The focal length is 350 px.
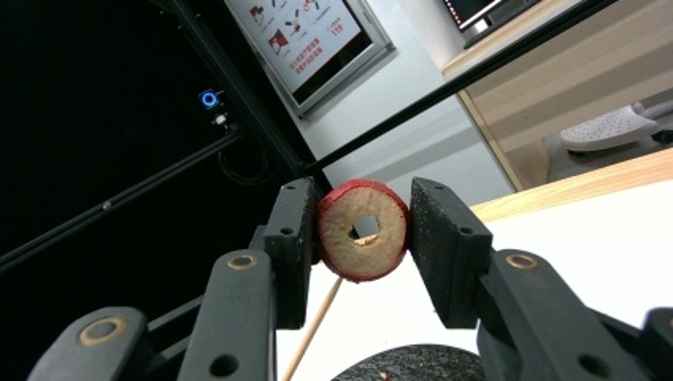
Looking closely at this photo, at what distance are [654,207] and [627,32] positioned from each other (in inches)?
44.68

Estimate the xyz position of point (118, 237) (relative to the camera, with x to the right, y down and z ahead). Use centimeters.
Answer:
(-76.9, 16.7, 121.1)

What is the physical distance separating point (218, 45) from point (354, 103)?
0.66 metres

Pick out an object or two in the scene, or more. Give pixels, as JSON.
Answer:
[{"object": "red ring-shaped fruit slice", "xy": [349, 253]}]

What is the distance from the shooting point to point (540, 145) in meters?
1.68

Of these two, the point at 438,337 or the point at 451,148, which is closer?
the point at 438,337

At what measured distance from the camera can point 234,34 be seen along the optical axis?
163.6 centimetres

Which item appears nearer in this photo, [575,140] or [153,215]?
[153,215]

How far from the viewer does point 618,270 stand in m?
0.23

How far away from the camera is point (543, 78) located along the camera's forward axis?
1.22 metres

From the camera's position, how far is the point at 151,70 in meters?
1.44

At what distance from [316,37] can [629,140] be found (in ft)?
4.64

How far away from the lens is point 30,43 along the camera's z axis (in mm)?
1192

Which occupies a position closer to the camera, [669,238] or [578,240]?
[669,238]

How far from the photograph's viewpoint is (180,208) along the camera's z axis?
1.37 metres

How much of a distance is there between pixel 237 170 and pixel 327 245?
1551 millimetres

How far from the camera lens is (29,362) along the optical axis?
1011 mm

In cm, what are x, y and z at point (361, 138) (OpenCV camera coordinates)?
(9.9, -20.0, 135.0)
